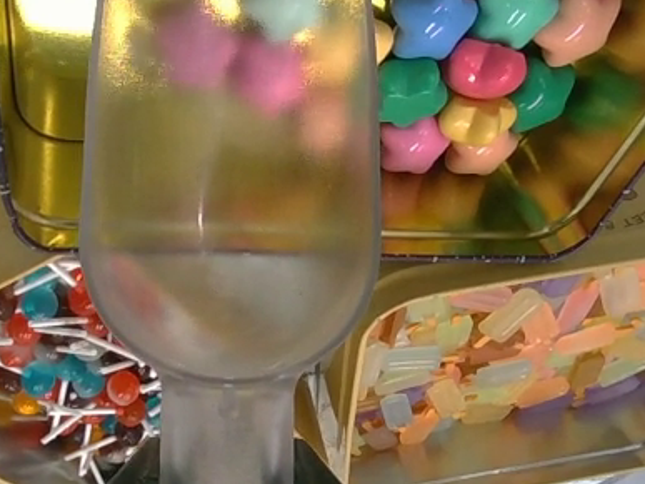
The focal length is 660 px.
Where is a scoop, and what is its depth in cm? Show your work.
Position in the image: (230, 219)
Edge pixels: (105, 320), (354, 320)
Apparent size = 354 - 105 = 249 px
Real size ≈ 4.3 cm
Depth = focal length · real size / apparent size = 660 · 4.3 / 249 = 11.4 cm
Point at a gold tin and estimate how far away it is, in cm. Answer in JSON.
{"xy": [545, 202], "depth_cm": 20.2}
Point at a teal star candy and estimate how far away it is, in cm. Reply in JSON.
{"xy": [519, 7], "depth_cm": 16.8}
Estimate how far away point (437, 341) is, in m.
0.29
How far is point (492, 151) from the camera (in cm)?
19.7
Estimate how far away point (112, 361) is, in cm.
25.8
